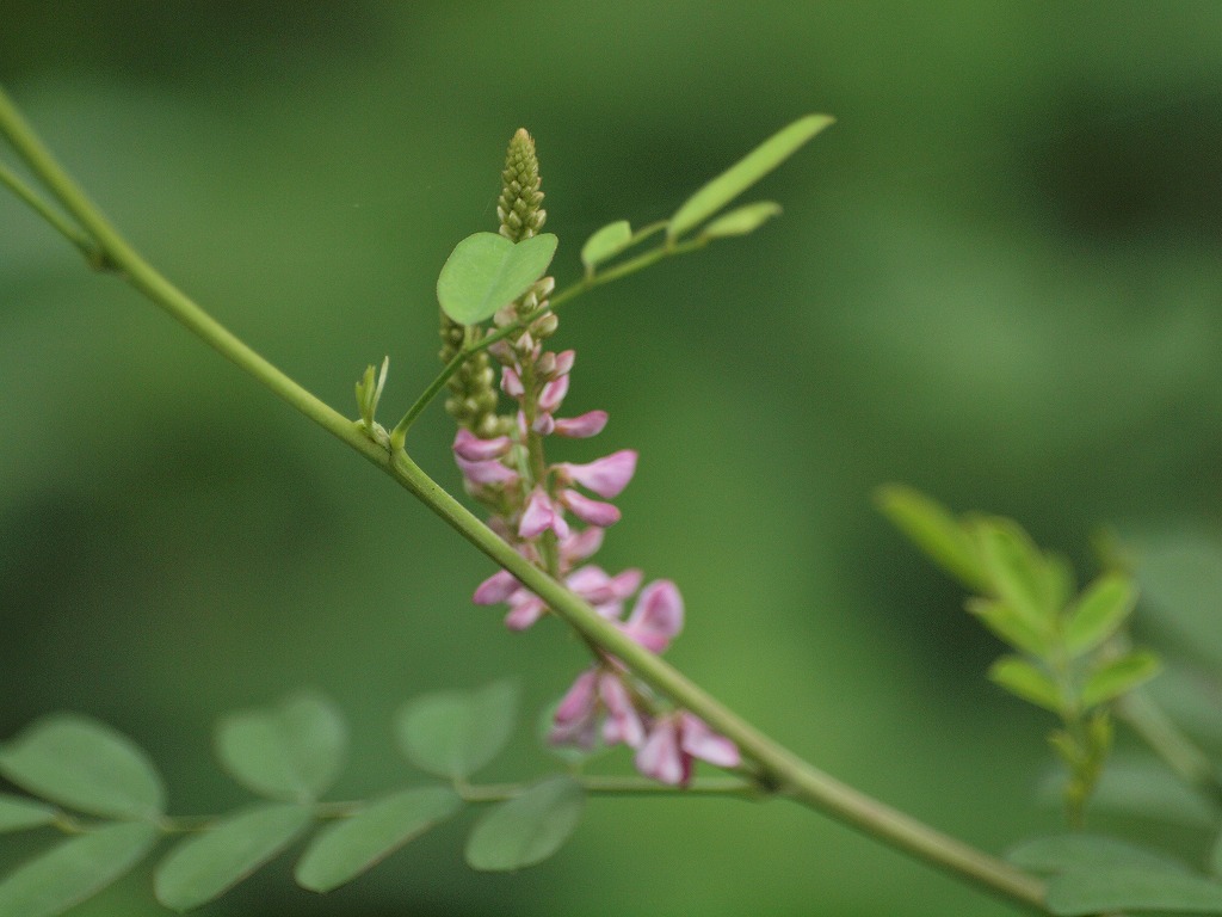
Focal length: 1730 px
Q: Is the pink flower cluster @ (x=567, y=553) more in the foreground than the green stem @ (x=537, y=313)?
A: no
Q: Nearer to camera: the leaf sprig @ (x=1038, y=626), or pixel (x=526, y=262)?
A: pixel (x=526, y=262)
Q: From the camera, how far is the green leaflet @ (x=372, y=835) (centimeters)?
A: 23.2 cm
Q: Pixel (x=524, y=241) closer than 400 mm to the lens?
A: yes
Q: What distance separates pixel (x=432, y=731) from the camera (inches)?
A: 10.6 in
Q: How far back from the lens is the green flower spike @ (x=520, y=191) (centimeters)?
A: 18.3 cm
